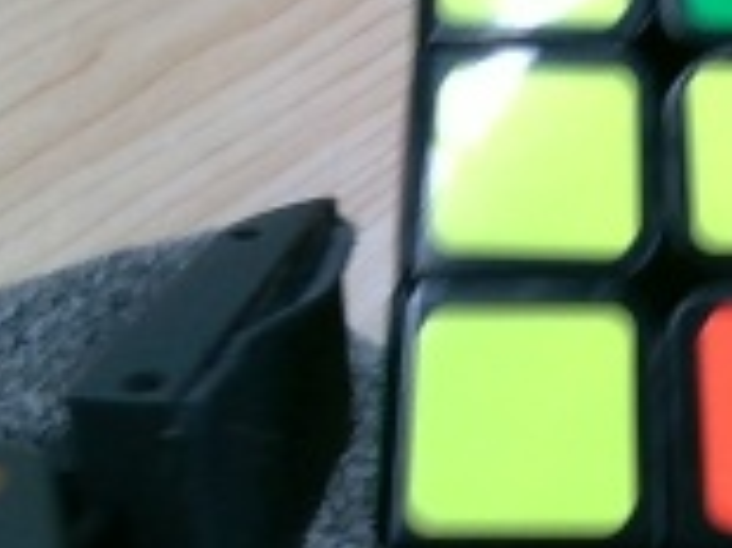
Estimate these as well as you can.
- How far does the spot at pixel (229,385) lie from the point of view of this shot?
- 0.076 metres
- Work out whether the spot at pixel (318,96) or the spot at pixel (285,479) is the more distant one.
- the spot at pixel (318,96)
- camera to the spot at pixel (654,77) distance pls
- 0.091 metres
